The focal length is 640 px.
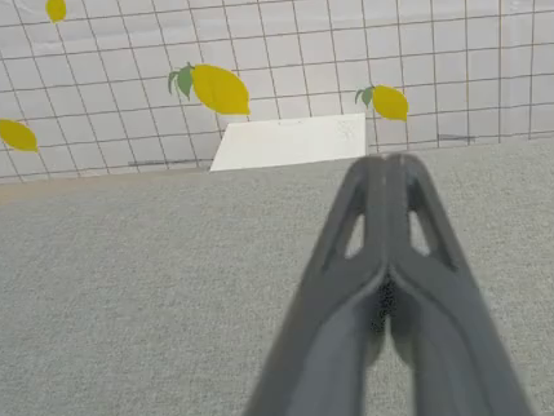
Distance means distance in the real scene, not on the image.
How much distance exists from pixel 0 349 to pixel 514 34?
78.2 centimetres

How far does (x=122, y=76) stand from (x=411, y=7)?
452mm

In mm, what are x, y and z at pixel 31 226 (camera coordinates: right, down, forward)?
(-172, 11, 478)

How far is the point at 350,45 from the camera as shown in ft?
3.001

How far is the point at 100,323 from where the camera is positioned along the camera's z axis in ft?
1.193

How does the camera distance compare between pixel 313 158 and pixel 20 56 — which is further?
pixel 20 56

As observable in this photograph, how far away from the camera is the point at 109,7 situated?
36.25 inches

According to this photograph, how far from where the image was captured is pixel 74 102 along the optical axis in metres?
1.026

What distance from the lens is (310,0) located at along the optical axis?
2.892 feet

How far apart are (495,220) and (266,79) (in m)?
0.647

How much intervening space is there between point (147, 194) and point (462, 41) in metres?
0.600

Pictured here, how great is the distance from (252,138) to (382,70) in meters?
0.226

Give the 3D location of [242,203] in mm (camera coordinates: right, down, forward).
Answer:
(-23, -5, 441)

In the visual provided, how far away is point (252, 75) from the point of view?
964 mm

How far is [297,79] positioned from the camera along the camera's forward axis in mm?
958

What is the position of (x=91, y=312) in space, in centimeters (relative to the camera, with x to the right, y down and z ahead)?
(-10.2, 5.6, 37.5)

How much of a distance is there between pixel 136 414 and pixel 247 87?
0.724 metres

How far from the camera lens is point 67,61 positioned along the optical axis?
0.981 metres

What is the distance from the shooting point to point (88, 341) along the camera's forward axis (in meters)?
0.354
